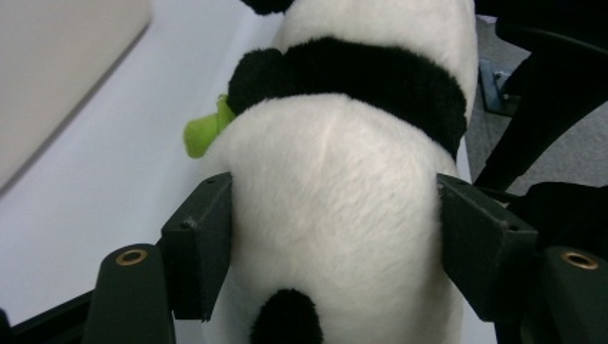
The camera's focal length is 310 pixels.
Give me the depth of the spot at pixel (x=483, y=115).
1184 millimetres

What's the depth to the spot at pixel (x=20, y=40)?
184 millimetres

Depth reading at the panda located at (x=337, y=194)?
77 millimetres

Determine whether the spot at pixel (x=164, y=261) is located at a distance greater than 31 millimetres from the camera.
Yes

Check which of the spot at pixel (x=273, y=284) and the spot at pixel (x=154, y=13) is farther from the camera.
The spot at pixel (x=154, y=13)

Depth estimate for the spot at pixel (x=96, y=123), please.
243 millimetres

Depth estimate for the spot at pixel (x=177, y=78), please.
274 millimetres

